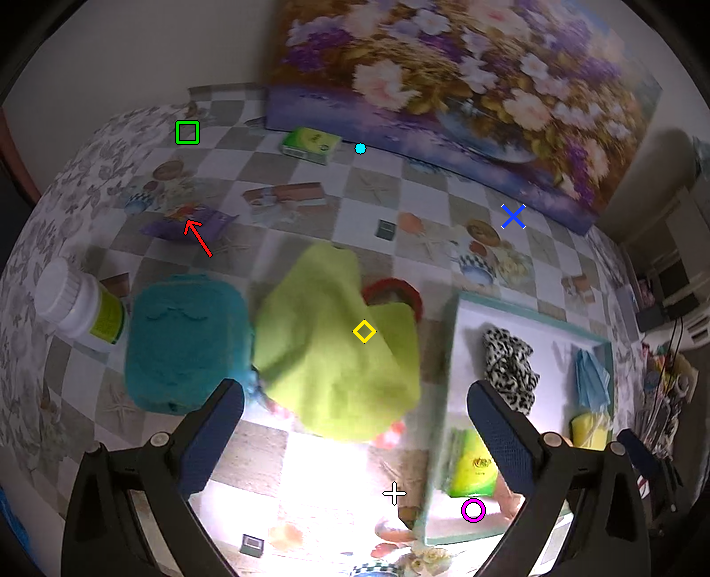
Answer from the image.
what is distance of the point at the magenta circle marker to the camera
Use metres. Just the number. 0.192
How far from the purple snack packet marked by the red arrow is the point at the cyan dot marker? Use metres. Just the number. 0.254
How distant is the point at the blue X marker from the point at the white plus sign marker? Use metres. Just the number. 0.394
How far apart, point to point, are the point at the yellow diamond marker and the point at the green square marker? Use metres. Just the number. 0.423
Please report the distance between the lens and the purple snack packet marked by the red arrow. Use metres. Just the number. 0.217
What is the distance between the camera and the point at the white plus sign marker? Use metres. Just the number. 0.195
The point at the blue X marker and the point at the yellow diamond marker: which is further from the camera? point at the blue X marker
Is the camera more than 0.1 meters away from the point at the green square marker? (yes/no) Yes.
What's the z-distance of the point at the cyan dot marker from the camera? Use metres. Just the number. 0.342
